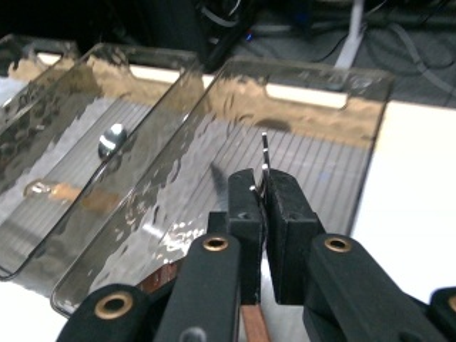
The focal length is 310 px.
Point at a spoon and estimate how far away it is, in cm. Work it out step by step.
Pixel: (111, 138)
Opposite edges: (98, 152), (123, 127)
Span in the image = √((123 - 98)² + (152 - 127)²) = 35 px
True span ≈ 4.2 cm
Distance = focal length · true span / span in the image = 310 · 4.2 / 35 = 37.2 cm
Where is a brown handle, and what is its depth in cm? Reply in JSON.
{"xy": [254, 325], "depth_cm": 21.1}
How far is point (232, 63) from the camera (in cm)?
31.9
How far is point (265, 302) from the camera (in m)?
0.230
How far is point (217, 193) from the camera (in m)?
0.304
